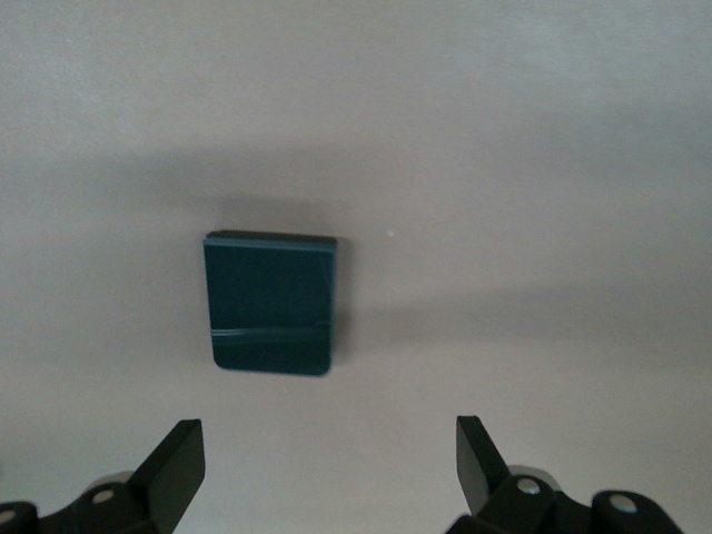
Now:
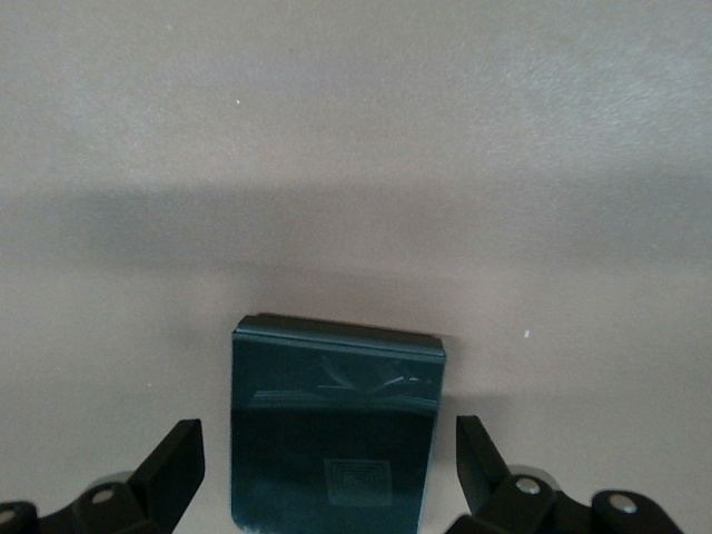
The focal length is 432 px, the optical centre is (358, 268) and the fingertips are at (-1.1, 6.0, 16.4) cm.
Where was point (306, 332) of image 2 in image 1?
[250, 239]
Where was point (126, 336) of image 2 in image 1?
[134, 251]
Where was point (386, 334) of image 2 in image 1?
[301, 238]
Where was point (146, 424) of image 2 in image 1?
[153, 308]
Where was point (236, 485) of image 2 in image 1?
[215, 342]
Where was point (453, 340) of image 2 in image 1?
[343, 239]
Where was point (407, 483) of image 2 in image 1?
[320, 330]
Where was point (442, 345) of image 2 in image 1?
[336, 242]
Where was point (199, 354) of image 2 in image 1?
[183, 258]
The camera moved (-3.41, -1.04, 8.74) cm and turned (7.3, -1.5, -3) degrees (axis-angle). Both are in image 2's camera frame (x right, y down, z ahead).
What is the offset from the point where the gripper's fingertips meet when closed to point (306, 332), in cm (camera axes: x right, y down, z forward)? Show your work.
Same point in image 1: (250, 239)
Lens distortion: small
Without the rotation = (250, 239) rotated by (-7.3, 1.5, 3) degrees = (262, 289)
Disparity in x = 262 − 306 = -44 px
Pixels from centre = 262 − 358 = -96 px
Depth = (focal length × move right − pixels from centre × move ahead) / disparity = (432 × (-3.41) − (-96) × 8.74) / (-44) = (-1473.12 − (-839.04)) / (-44) = -634.08 / (-44) = 14.4 cm
Right of the camera = (x − centre x) × depth / focal length = (306 − 358) × 14.4 / 432 = -1.7 cm
Down from the camera = (y − centre y) × depth / focal length = (332 − 268) × 14.4 / 432 = 2.1 cm
From the fingertips = (right, down, depth) − fingertips = (-1.7, 2.1, 14.4) − (-1.1, 6.0, 16.4) = (-0.6, -3.9, -2.0) cm
Between the fingers? no
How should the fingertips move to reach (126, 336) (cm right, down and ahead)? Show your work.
Same point in image 1: (134, 251)
Lens distortion: small
Without the rotation = (134, 251) rotated by (-7.3, 1.5, 3) degrees = (148, 295)
Disparity in y = 295 − 336 = -41 px
Pixels from centre = 295 − 268 = 27 px
Depth = (focal length × move down − pixels from centre × move ahead) / disparity = (432 × (-1.04) − 27 × 8.74) / (-41) = (-449.28 − 235.98) / (-41) = -685.26 / (-41) = 16.7 cm
Right of the camera = (x − centre x) × depth / focal length = (126 − 358) × 16.7 / 432 = -9.0 cm
Down from the camera = (y − centre y) × depth / focal length = (336 − 268) × 16.7 / 432 = 2.6 cm
From the fingertips = (right, down, depth) − fingertips = (-9.0, 2.6, 16.7) − (-1.1, 6.0, 16.4) = (-7.9, -3.4, 0.3) cm
Between the fingers? no
